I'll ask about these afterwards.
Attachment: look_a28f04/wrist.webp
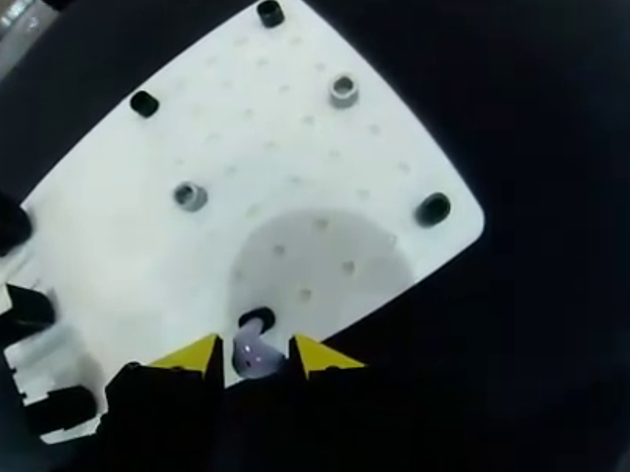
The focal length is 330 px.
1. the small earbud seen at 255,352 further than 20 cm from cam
nope
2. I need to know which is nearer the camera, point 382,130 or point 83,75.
point 382,130
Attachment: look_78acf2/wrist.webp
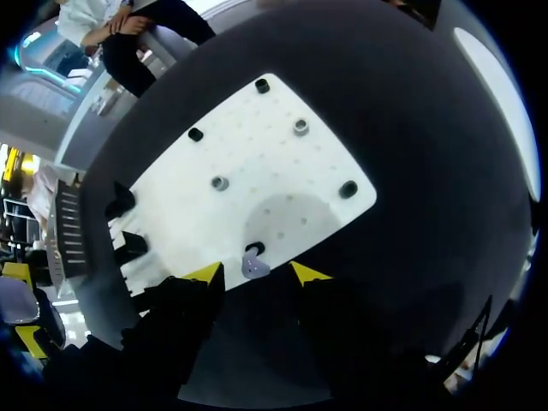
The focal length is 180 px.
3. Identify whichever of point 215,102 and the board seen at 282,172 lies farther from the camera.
point 215,102
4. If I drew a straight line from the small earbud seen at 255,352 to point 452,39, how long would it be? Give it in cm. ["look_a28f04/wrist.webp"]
16 cm
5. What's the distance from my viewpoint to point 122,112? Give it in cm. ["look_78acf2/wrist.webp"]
161 cm
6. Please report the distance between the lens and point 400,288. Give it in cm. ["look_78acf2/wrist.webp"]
10 cm
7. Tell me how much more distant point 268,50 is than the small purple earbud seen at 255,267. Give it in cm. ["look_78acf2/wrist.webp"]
7 cm
